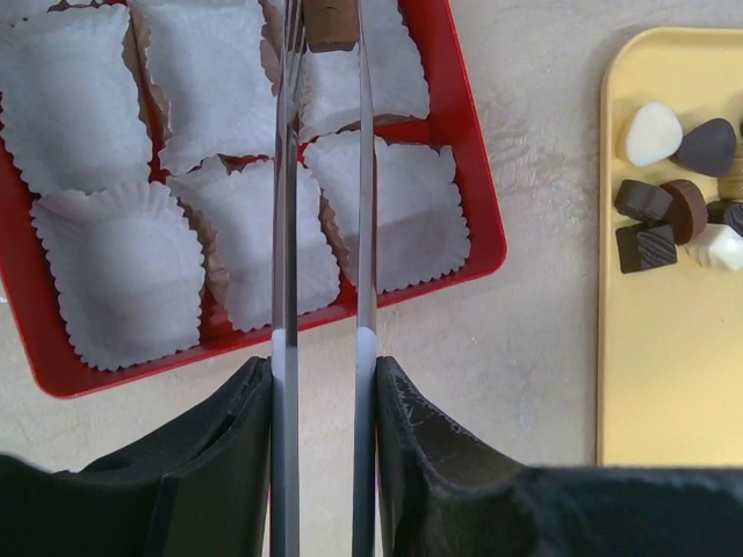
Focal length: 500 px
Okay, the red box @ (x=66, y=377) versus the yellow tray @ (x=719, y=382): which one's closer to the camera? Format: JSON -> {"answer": "red box"}
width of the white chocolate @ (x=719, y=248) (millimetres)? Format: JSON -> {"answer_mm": 28}
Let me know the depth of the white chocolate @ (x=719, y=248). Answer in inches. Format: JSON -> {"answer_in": 10.6}
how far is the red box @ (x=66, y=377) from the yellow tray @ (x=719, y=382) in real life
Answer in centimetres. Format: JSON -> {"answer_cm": 35.9}
